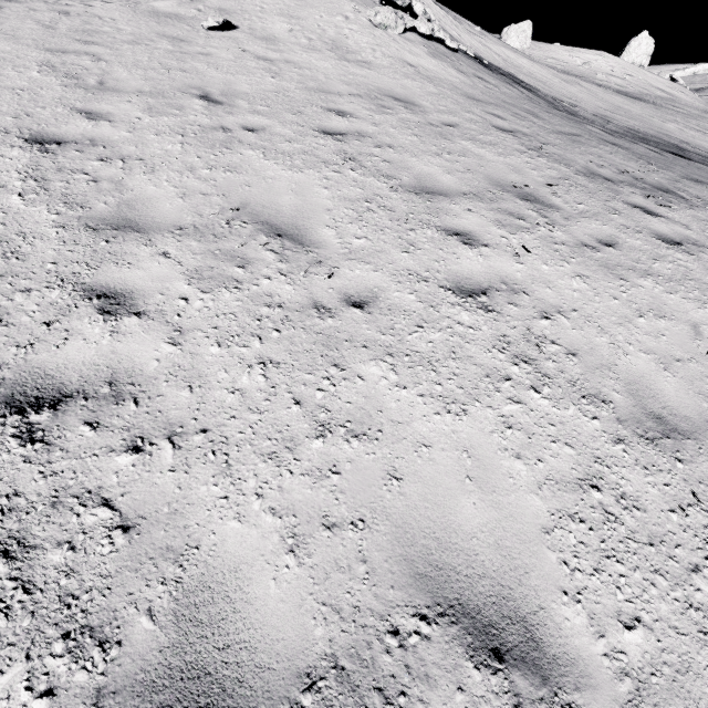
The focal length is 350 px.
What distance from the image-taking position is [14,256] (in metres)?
3.39

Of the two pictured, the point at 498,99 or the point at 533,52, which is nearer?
the point at 498,99

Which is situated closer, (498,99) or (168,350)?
(168,350)

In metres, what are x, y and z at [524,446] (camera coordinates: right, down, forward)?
(1.43, 0.77, 2.96)

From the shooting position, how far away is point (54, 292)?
3.20m

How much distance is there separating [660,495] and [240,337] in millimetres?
3766

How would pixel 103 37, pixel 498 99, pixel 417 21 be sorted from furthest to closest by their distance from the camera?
pixel 417 21
pixel 498 99
pixel 103 37

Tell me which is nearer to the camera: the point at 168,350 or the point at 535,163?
the point at 168,350

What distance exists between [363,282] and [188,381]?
2.04 m

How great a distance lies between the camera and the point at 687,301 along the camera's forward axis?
4.57 m

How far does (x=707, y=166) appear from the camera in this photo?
1255 cm

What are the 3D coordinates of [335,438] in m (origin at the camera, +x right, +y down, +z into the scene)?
(-0.14, 0.66, 2.76)

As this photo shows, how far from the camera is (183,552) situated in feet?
7.07

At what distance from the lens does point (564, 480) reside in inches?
111

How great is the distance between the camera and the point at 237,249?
12.9ft

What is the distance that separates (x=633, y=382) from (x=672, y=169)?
894cm

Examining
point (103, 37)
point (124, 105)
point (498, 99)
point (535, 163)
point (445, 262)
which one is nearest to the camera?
point (445, 262)

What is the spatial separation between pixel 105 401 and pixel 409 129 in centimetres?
695

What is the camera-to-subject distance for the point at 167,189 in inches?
174

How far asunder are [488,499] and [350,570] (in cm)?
114

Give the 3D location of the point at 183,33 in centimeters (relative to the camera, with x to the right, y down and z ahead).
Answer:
(-422, -791, 874)

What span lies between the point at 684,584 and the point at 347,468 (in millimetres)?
2511

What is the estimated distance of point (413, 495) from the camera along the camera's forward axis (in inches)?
102
